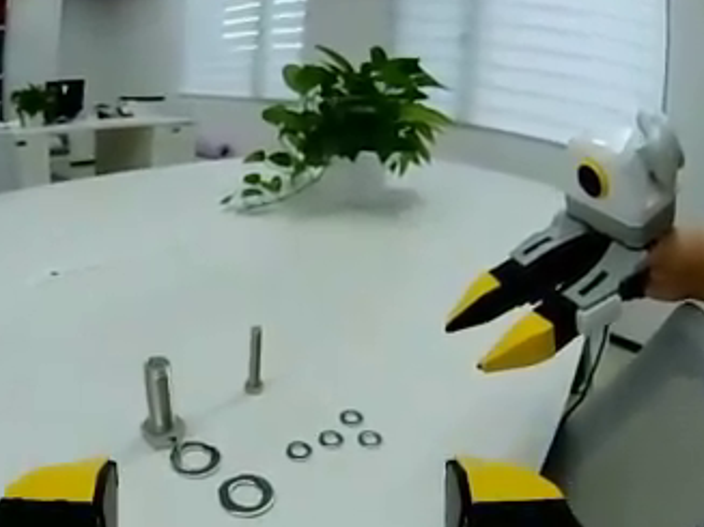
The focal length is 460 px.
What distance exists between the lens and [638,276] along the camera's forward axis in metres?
0.258

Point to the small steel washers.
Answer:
[328, 437]

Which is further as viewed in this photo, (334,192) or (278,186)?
(334,192)

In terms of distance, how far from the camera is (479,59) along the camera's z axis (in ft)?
7.725

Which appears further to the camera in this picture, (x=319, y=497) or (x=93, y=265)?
(x=93, y=265)

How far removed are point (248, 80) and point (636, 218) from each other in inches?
144.22

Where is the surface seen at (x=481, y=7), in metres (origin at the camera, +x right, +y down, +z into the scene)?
(0.799, -1.445, 2.263)

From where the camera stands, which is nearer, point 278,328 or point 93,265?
point 278,328

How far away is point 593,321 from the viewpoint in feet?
0.837

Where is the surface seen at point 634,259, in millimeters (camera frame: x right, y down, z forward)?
(187, -3, 260)

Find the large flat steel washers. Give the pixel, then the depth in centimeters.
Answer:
(246, 493), 26.5 centimeters

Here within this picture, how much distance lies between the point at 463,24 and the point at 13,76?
169.48 inches

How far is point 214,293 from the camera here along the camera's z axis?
0.531m

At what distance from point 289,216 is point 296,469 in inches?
25.30

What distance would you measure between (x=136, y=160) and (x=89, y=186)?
2.042 metres

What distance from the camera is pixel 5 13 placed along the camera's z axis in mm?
3175

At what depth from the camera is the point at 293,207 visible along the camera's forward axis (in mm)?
957

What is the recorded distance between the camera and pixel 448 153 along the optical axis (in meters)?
2.583

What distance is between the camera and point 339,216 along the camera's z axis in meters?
0.936
